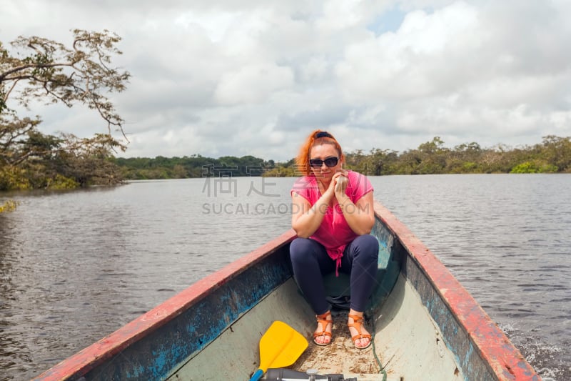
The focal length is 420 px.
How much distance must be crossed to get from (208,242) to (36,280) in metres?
5.44

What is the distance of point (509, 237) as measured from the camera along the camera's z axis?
11828mm

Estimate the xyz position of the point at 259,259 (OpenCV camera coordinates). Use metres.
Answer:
(-0.19, 0.49, 3.00)

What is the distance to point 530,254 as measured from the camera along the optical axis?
956 centimetres

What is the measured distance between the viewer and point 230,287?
2.67 metres

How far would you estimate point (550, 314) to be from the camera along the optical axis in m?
5.55

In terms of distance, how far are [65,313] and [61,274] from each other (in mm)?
3066

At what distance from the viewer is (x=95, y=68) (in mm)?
11273

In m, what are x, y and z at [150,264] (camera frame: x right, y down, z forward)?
(-3.20, 1.76, 9.99)

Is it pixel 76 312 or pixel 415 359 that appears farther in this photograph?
pixel 76 312

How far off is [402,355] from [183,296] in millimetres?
1323

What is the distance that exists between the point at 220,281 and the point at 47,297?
20.3 feet

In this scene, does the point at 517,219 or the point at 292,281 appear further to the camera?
the point at 517,219

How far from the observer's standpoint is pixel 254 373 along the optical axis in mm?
2393

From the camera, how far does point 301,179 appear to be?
10.0 ft

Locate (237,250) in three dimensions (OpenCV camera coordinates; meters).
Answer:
(-1.35, 1.68, 11.82)

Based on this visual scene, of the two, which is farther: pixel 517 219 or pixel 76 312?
pixel 517 219

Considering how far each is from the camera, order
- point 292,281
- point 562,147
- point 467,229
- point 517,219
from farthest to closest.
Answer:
point 562,147 → point 517,219 → point 467,229 → point 292,281

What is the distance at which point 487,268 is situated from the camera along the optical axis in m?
8.24

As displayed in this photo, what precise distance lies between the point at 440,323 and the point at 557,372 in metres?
2.76

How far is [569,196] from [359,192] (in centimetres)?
2743

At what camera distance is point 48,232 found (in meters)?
15.6

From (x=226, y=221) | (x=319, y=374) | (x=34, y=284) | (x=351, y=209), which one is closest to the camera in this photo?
(x=319, y=374)
